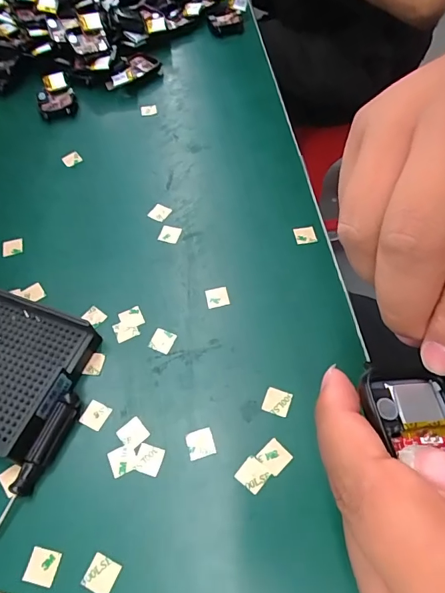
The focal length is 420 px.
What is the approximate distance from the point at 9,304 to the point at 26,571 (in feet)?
0.530

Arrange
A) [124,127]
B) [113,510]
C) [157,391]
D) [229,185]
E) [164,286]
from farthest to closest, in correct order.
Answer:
[124,127]
[229,185]
[164,286]
[157,391]
[113,510]

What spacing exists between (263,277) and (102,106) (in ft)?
0.896

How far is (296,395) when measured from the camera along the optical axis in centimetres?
25.8

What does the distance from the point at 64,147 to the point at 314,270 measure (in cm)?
26.2

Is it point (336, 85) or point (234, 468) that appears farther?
point (336, 85)

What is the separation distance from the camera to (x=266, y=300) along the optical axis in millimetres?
297

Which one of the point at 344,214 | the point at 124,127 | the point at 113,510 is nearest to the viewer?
the point at 344,214

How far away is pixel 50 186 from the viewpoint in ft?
1.220

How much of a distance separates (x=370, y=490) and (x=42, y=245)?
1.007ft

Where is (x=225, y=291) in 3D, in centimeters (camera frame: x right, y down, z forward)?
(0.2, -0.4, 30.1)

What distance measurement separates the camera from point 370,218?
13.7 centimetres

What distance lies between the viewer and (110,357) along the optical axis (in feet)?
0.922

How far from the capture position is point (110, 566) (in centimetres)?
21.7

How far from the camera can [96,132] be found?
410mm

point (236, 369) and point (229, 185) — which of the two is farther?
point (229, 185)

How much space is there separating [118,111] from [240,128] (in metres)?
0.129

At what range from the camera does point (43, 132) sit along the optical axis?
1.349 feet

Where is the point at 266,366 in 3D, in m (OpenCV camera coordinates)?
(0.028, 0.045, 0.270)

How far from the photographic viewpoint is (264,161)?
14.80 inches

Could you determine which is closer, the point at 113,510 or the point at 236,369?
the point at 113,510

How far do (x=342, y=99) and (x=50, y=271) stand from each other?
2.157 ft

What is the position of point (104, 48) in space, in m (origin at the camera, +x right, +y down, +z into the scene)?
(-0.124, -0.260, 0.441)
